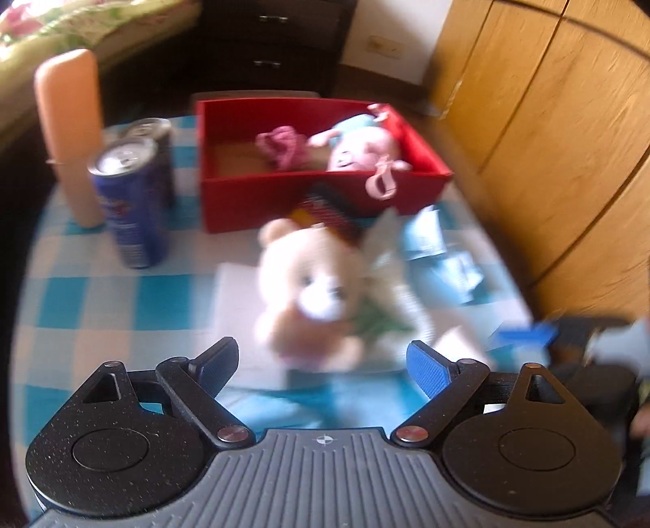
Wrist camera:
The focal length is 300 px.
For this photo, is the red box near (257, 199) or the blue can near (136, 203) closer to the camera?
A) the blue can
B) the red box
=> A
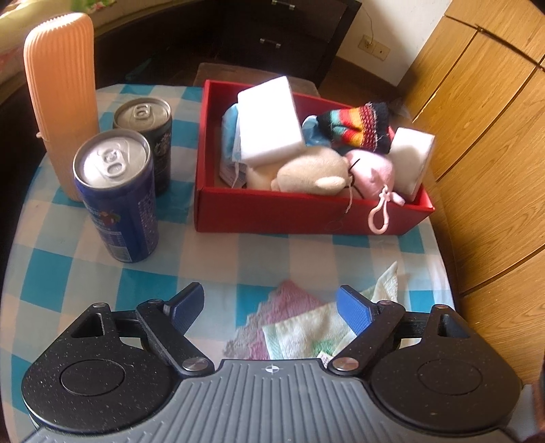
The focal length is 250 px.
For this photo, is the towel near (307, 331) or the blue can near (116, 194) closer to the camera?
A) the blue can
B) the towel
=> A
